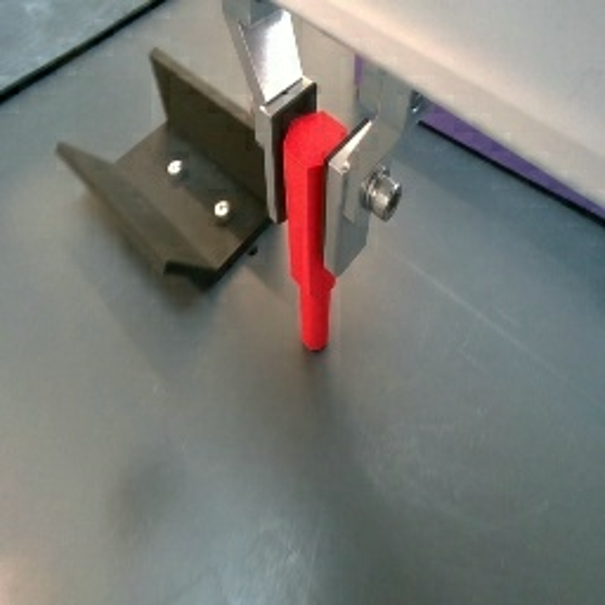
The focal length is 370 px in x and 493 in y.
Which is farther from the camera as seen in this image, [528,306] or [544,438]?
[528,306]

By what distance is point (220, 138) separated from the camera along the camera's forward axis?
244mm

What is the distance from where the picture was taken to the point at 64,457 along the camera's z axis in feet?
0.61

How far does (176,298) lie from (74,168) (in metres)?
0.09

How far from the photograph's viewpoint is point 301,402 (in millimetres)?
192

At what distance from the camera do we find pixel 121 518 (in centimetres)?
17.2

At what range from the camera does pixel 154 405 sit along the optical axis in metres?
0.20

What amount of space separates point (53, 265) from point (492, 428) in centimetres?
27.3

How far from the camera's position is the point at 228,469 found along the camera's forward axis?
17.9 cm

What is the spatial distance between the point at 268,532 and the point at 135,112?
27.7cm

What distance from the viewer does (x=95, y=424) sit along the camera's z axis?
19.3cm

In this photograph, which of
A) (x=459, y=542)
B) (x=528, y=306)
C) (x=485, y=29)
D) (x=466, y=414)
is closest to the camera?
(x=485, y=29)

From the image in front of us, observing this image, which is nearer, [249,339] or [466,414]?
[466,414]

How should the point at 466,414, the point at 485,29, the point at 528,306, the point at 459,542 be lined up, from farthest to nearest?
the point at 528,306 → the point at 466,414 → the point at 459,542 → the point at 485,29

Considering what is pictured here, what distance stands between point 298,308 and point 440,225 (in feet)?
0.34

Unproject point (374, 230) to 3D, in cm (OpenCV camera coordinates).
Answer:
(5.1, -3.5, 24.0)

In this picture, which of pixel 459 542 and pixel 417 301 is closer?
pixel 459 542

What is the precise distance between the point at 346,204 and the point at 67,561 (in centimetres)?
17.0

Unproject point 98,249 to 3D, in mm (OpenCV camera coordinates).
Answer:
(-133, -27, 246)

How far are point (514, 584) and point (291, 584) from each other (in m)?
0.09

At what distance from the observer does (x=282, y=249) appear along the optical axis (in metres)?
0.24

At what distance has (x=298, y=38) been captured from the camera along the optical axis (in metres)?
0.35

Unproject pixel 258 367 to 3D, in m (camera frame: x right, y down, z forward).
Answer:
(-0.020, 0.027, 0.202)
